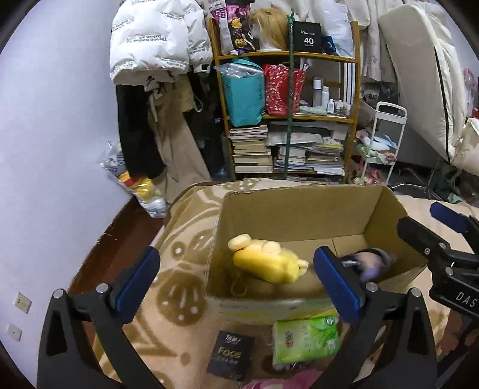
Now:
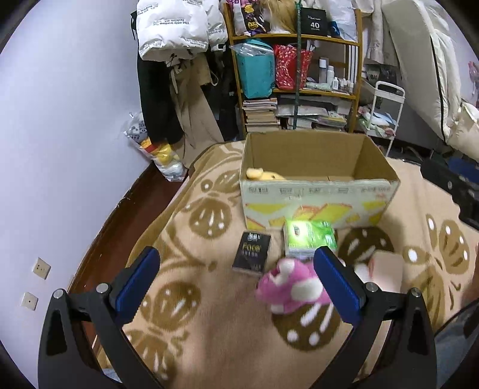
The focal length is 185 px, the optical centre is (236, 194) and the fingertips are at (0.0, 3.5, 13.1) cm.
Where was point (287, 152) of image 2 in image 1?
[279, 215]
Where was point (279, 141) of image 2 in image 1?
[266, 202]
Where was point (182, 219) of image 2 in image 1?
[148, 294]
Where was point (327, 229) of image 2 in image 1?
[330, 329]
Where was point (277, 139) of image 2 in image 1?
[263, 200]
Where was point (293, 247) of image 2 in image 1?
[283, 362]
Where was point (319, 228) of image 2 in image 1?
[319, 330]
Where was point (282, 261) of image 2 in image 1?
[266, 386]
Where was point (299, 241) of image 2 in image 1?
[291, 353]
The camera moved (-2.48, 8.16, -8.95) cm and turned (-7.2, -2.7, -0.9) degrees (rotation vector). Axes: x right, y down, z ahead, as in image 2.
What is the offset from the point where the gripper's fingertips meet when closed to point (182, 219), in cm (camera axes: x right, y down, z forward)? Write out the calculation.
Same point in image 1: (148, 294)
Lens distortion: too large to triangulate
Depth ≈ 35.8 cm
Right of the camera ≈ -11.0 cm
Down from the camera ≈ 4.9 cm
Offset = (right, down, depth) - fingertips = (-11.0, 4.9, 35.8) - (0.0, 3.5, 13.1) = (-11.0, 1.4, 22.7) cm
Between the fingers? no
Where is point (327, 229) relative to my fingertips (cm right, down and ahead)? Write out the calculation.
Same point in image 1: (330, 329)
Lens distortion: too large to triangulate
Depth ≈ 24.9 cm
Right of the camera ≈ 13.4 cm
Down from the camera ≈ 5.1 cm
Offset = (right, down, depth) - fingertips = (13.4, 5.1, 24.9) - (0.0, 3.5, 13.1) = (13.4, 1.6, 11.8) cm
Between the fingers? no
